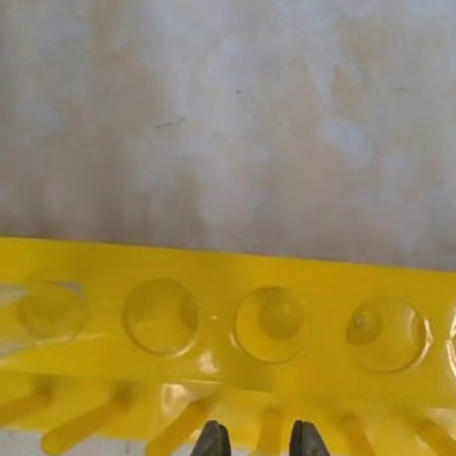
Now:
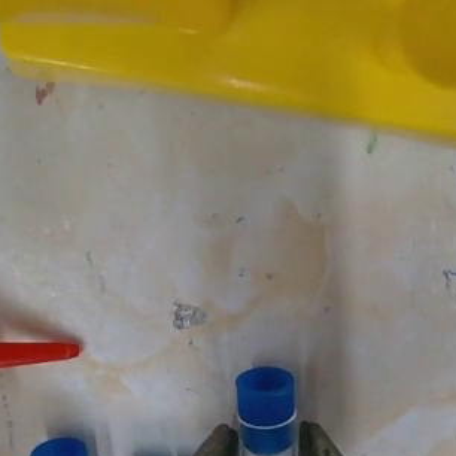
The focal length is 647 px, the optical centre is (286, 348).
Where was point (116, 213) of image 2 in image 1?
out of view
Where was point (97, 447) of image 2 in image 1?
out of view
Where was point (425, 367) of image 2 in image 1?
out of view
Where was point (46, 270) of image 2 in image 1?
out of view
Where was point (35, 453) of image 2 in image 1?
out of view
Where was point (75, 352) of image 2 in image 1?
out of view
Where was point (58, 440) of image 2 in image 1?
out of view
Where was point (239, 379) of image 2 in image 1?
out of view
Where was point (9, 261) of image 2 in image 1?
out of view
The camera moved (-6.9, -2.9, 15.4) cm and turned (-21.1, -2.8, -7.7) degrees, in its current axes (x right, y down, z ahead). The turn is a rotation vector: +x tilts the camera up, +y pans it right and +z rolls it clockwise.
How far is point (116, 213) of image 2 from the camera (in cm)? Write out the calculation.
Same point in image 1: out of view, so can't triangulate
Estimated depth: about 13.2 cm
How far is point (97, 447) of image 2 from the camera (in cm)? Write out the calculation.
Same point in image 1: out of view, so can't triangulate
Estimated depth: about 15.7 cm
